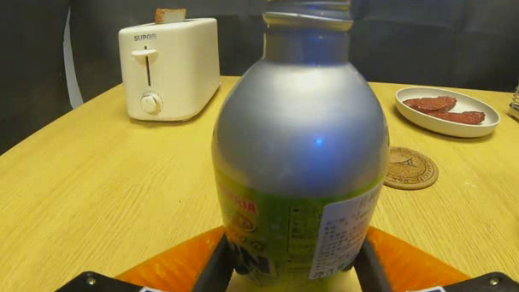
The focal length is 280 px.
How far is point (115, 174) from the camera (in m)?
0.259
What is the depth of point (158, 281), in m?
0.082
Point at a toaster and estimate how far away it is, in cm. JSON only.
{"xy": [168, 50], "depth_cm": 33.4}
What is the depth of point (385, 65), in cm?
79.6
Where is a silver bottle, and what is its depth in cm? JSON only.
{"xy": [300, 141], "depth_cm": 7.7}
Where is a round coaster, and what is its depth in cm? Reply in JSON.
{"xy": [410, 171], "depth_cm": 29.9}
